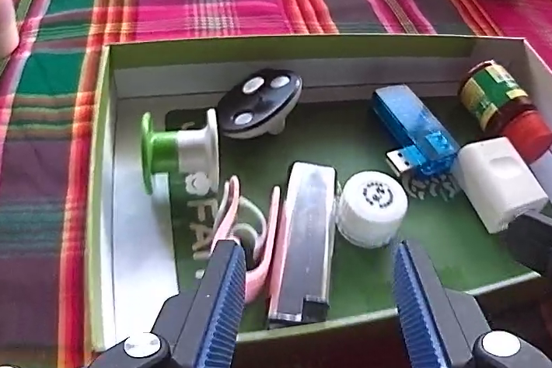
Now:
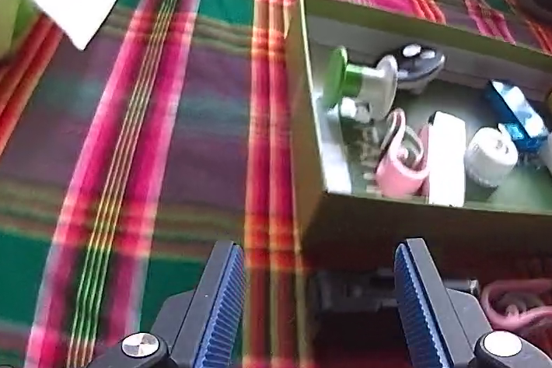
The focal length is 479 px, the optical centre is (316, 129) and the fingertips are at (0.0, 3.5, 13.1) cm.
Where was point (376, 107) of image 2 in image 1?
[209, 175]
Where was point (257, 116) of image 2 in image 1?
[73, 216]
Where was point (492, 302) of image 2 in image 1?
out of view
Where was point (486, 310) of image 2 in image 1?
out of view
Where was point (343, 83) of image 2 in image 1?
[150, 159]
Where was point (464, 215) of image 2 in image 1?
[314, 334]
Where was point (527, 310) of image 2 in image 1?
out of view
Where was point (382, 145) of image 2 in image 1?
[213, 229]
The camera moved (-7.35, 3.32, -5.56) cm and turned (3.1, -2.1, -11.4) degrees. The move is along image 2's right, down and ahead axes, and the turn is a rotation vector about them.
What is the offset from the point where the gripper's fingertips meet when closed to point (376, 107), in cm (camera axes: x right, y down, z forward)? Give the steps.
In image 1: (209, 175)
Lens distortion: small
Without the rotation = (209, 175) rotated by (-3.1, 2.1, 11.4) degrees = (217, 180)
Parallax in x = 217 − 376 = -159 px
Pixels from centre = 217 − 316 = -99 px
Depth = (focal length × move right − pixels from centre × move ahead) / parallax = (479 × (-7.35) − (-99) × (-5.56)) / (-159) = (-3520.65 − 550.44) / (-159) = -4071.09 / (-159) = 25.6 cm
Right of the camera = (x − centre x) × depth / focal length = (376 − 316) × 25.6 / 479 = 3.2 cm
Down from the camera = (y − centre y) × depth / focal length = (107 − 129) × 25.6 / 479 = -1.2 cm
Offset = (right, down, depth) − fingertips = (3.2, -1.2, 25.6) − (0.0, 3.5, 13.1) = (3.2, -4.7, 12.5) cm
Between the fingers? no
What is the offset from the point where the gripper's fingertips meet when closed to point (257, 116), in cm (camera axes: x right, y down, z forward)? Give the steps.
In image 1: (73, 216)
Lens distortion: too large to triangulate
Estimated depth ≈ 24.0 cm
Right of the camera = (x − centre x) × depth / focal length = (257 − 316) × 24.0 / 479 = -3.0 cm
Down from the camera = (y − centre y) × depth / focal length = (116 − 129) × 24.0 / 479 = -0.7 cm
Offset = (right, down, depth) − fingertips = (-3.0, -0.7, 24.0) − (0.0, 3.5, 13.1) = (-3.0, -4.2, 10.9) cm
Between the fingers? no
